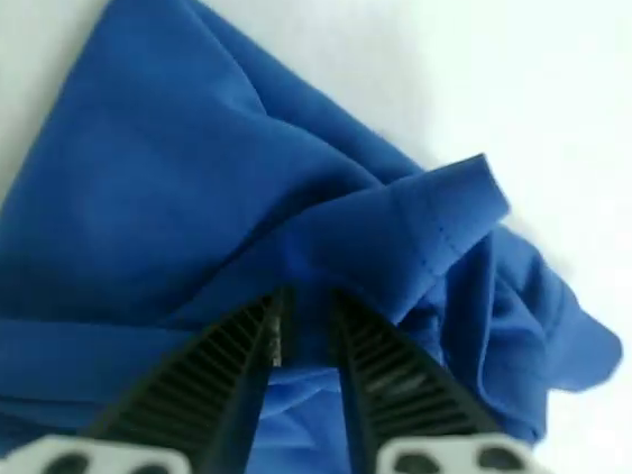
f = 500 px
[INFO] sensor-to-blue shirt at (x=175, y=188) distance: 5 inches
[INFO] larger camera distance the surface at (x=232, y=349) or the surface at (x=408, y=33): the surface at (x=408, y=33)
[INFO] the surface at (x=514, y=203) distance from viewpoint: 6 inches
[INFO] the surface at (x=410, y=376) depth estimate: 4 inches
[INFO] the surface at (x=491, y=155) depth estimate: 6 inches
[INFO] depth of the surface at (x=35, y=39): 5 inches
